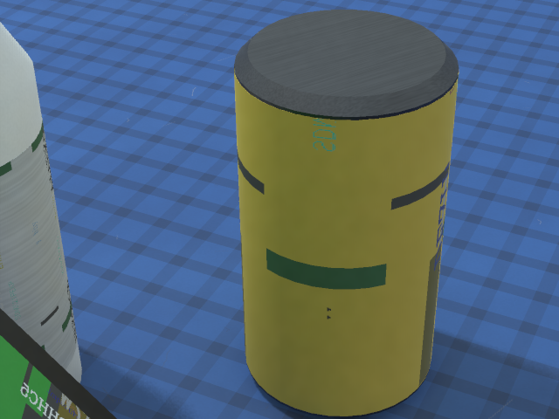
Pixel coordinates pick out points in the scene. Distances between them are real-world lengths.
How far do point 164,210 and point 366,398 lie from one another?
150 millimetres

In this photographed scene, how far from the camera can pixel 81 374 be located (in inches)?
14.57

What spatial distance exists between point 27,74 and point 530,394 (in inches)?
7.80

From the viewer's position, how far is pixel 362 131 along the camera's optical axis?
284mm

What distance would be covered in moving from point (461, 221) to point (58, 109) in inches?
8.46

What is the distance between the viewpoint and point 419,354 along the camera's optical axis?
34.6 cm

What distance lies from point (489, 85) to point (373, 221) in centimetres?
26.7

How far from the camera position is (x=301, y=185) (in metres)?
0.297

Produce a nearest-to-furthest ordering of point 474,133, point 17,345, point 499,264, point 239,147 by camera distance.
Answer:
point 17,345 → point 239,147 → point 499,264 → point 474,133

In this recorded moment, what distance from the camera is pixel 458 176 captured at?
47.4 cm

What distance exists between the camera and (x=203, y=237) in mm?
438

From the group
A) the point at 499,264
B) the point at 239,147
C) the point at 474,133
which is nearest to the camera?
the point at 239,147

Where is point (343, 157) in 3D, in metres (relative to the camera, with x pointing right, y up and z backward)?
(0.018, 0.014, -0.289)

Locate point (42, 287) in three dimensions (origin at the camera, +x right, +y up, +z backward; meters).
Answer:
(-0.074, -0.024, -0.326)

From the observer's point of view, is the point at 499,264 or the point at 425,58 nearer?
the point at 425,58

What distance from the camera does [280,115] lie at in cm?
28.8

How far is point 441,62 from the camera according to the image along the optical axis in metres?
0.299

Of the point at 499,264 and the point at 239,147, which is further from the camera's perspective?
the point at 499,264

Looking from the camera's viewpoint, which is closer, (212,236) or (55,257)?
(55,257)

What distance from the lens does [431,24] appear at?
2.000 feet

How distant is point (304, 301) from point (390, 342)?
33 mm

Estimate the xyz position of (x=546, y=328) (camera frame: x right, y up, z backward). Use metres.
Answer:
(0.099, -0.044, -0.388)
